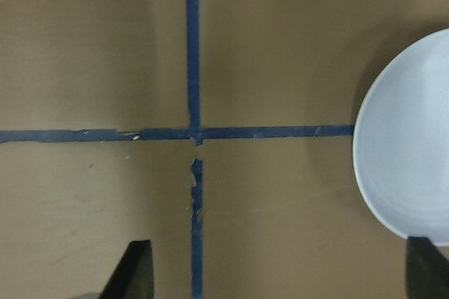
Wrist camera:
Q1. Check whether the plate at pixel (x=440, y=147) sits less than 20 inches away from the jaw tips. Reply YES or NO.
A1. YES

